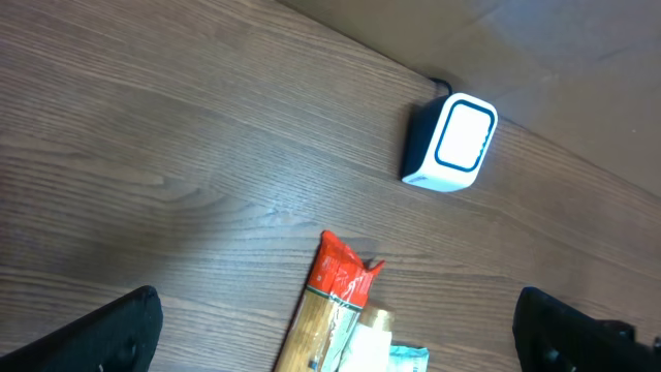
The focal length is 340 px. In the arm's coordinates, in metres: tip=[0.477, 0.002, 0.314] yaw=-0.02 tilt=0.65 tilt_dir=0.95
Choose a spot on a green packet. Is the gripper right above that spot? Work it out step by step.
Green packet: at (409, 355)
Going straight down, the gripper lands at: (220, 232)
Gap right in the picture ≈ 0.250 m
Gap up in the picture ≈ -0.172 m
Picture right, in the arm's axes = (cos(yaw), sin(yaw)) = (cos(-0.02), sin(-0.02)) = (1.000, -0.020)
Picture up, in the arm's axes = (-sin(yaw), cos(yaw)) = (0.020, 1.000)
Move = gap right · picture right + gap up · picture up = 0.250 · (1.000, -0.020) + (-0.172) · (0.020, 1.000) = (0.247, -0.177) m
New position = tip + move = (0.477, 0.002) + (0.247, -0.177) = (0.724, -0.175) m
Distance to move = √(0.247² + (-0.177)²) = 0.304 m
Lined up (within 0.02 m)? 0.304 ≥ 0.02, so no
